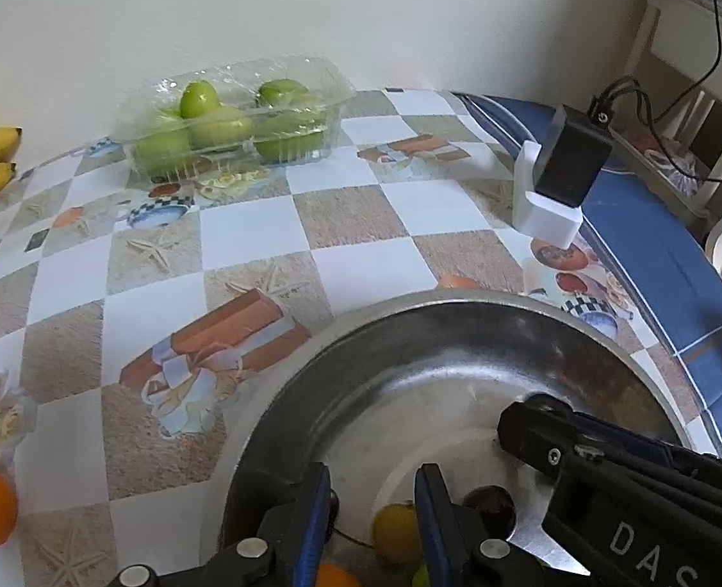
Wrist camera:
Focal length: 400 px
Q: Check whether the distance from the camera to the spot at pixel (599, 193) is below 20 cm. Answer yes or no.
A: no
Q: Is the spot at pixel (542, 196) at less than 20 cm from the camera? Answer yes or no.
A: no
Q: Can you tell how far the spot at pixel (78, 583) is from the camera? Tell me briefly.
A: About 10.8 cm from the camera.
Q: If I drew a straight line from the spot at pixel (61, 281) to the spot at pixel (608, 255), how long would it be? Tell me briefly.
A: About 41.3 cm.
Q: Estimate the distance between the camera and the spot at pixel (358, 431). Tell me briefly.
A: The spot at pixel (358, 431) sits about 16.9 cm away.
